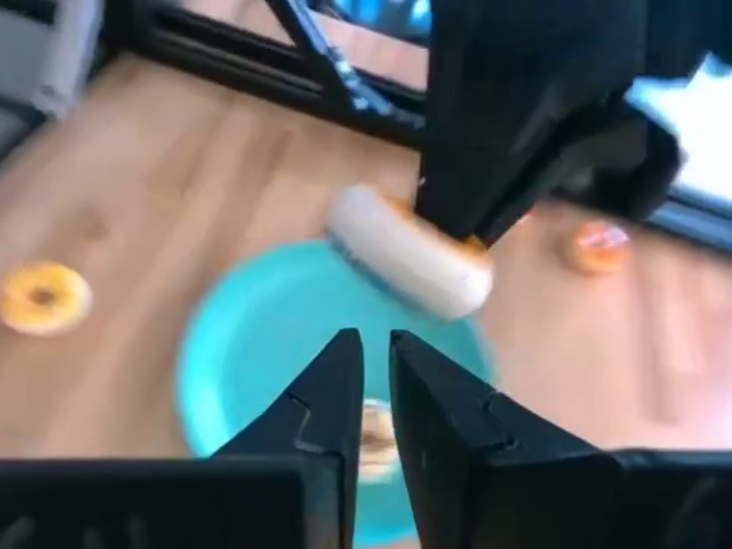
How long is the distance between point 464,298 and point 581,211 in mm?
414

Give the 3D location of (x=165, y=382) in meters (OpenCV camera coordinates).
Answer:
(-0.123, 0.066, 0.299)

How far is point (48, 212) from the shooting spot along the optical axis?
346mm

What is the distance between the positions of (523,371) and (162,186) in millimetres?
309

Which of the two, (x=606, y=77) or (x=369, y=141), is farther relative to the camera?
(x=369, y=141)

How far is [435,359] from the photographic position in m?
0.090

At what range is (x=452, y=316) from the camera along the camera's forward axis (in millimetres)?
125

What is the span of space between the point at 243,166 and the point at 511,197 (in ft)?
1.040

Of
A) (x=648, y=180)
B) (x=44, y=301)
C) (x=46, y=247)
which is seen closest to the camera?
(x=648, y=180)

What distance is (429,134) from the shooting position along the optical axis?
14.3 centimetres

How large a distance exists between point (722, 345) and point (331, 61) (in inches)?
16.15

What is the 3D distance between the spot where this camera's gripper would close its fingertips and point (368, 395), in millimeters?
222

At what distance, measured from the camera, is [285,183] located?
1.376 ft

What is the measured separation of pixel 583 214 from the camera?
0.487 metres

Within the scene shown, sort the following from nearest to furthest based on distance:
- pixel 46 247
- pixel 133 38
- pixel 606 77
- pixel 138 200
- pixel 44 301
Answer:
pixel 606 77, pixel 44 301, pixel 46 247, pixel 138 200, pixel 133 38

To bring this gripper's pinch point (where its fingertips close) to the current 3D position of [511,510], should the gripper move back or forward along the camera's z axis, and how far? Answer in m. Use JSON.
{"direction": "back", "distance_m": 0.056}

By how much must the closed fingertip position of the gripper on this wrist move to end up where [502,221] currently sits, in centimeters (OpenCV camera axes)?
(3.5, -3.4, 3.6)

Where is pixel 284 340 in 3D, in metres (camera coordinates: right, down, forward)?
(-0.055, 0.044, 0.329)

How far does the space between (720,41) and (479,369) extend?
22.9cm

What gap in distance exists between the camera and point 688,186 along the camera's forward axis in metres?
0.517

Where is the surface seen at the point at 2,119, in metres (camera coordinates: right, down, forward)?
(-0.296, -0.126, 0.385)

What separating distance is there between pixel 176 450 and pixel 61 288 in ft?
0.408

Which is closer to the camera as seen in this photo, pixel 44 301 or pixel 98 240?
pixel 44 301

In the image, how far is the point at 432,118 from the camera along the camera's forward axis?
5.64 inches

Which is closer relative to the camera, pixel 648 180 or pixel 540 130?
pixel 540 130

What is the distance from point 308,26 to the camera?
1.372 ft

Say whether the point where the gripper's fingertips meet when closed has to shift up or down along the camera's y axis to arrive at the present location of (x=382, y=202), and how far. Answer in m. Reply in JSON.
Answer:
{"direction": "up", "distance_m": 0.038}
